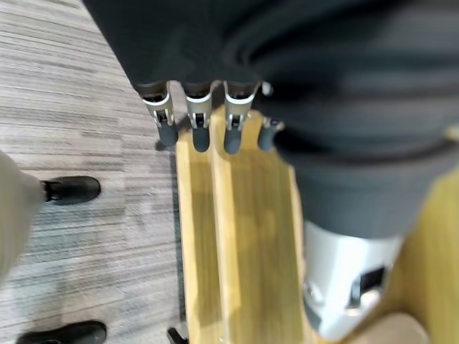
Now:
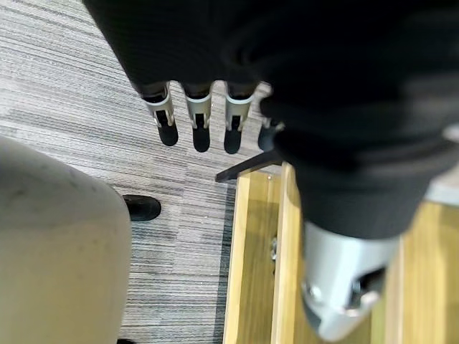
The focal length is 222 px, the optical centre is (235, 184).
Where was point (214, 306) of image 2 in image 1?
[175, 270]
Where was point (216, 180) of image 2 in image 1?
[157, 149]
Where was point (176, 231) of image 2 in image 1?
[122, 207]
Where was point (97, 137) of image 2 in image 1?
[5, 116]
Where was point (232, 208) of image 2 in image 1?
[178, 176]
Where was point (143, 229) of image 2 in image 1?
[85, 211]
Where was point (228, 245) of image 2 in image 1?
[178, 212]
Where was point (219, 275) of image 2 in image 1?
[175, 241]
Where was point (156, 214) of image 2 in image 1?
[96, 193]
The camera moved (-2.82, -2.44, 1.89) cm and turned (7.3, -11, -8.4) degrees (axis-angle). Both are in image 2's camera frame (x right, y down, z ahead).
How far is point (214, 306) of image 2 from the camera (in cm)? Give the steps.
Match in image 1: (175, 270)
Lens distortion: small
Corrected for the turn = (175, 270) rotated by (-7.3, 11, 8.4) degrees = (203, 293)
Disparity in y = 293 - 306 = -13 px
Pixels from centre = 293 - 184 = 109 px
Depth = (focal length * move down - pixels from centre * move ahead) / disparity = (222 * (-2.44) - 109 * 1.89) / (-13) = (-541.68 - 206.01) / (-13) = -747.69 / (-13) = 57.5 cm
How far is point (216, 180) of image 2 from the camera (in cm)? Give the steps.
Match in image 1: (157, 149)
Lens distortion: small
Corrected for the turn = (157, 149) rotated by (-7.3, 11, 8.4) degrees = (207, 171)
Disparity in x = 207 - 216 = -9 px, too small to triangulate
Depth by eye ~ 62.1 cm
